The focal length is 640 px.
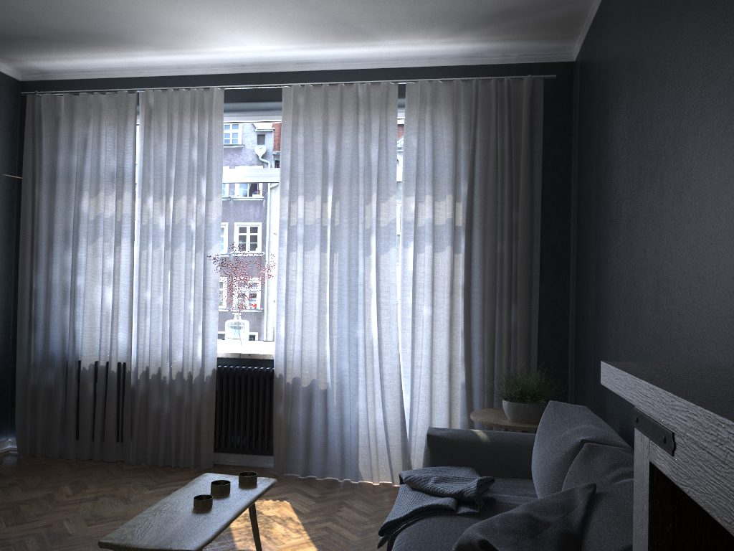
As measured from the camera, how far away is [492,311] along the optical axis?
426 cm

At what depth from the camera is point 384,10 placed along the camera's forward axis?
383 cm

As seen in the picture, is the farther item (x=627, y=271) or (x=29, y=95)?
(x=29, y=95)

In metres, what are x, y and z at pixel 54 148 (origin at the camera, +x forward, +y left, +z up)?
(4.87, 2.39, 1.05)

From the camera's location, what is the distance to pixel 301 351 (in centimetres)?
448

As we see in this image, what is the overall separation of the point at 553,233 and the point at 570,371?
96 cm

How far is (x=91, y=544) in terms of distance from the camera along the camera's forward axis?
3190 millimetres

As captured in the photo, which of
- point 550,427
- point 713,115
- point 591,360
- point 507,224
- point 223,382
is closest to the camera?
point 713,115

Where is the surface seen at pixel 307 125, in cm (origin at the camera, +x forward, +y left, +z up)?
(450, 42, 113)

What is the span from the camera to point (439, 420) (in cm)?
432

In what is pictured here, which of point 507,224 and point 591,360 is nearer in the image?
point 591,360

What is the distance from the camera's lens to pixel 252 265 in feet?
16.4

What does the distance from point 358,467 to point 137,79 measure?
3.39m

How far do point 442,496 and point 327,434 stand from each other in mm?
1835

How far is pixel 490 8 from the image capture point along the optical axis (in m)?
3.78

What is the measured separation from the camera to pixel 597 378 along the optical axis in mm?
3440

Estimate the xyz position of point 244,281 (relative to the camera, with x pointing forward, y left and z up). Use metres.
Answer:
(4.69, 0.90, 0.03)

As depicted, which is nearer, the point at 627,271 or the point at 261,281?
the point at 627,271

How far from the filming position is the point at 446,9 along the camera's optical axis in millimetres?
3802

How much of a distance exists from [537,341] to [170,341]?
260 centimetres

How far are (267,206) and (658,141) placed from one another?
3.20 m

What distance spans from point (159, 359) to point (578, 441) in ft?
11.0

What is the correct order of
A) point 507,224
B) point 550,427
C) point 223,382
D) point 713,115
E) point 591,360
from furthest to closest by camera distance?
point 223,382, point 507,224, point 591,360, point 550,427, point 713,115
